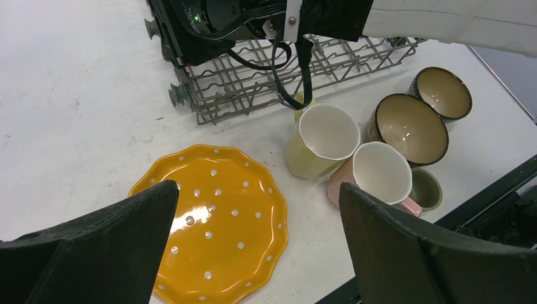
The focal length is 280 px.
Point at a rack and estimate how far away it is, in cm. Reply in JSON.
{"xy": [224, 90], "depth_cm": 47.6}
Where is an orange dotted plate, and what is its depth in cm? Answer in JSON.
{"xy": [226, 244], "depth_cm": 33.5}
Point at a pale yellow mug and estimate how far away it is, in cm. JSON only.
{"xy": [325, 137], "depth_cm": 37.8}
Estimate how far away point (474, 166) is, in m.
0.513
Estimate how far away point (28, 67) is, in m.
0.424
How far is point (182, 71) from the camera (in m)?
0.427
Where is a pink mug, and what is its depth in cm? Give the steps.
Pixel: (375, 170)
Opposite edges: (335, 172), (411, 180)
Size in pixels = √((411 − 335)² + (180 − 172)²) = 76 px
True size ≈ 9.4 cm
Distance from the camera = focal length × true size ÷ size in pixels = 280 × 9.4 ÷ 76 = 34.6 cm
